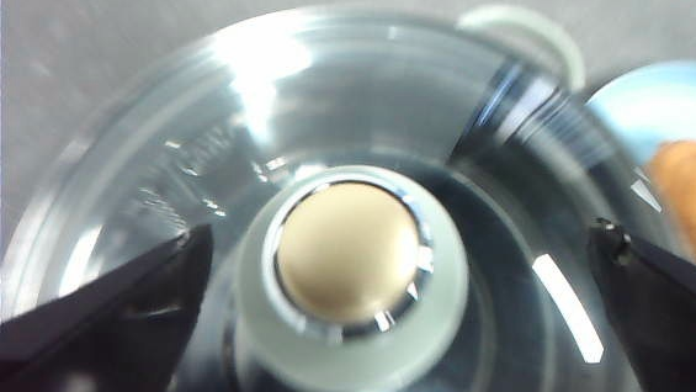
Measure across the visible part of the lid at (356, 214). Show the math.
Actual size: about 24.5 cm
Opposite edges: (26, 212), (657, 217)
Size in the image = sqrt((657 - 26)^2 + (217 - 212)^2) = 631 px
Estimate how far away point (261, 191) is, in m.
0.278
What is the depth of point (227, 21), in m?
0.420
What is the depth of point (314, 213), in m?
0.158
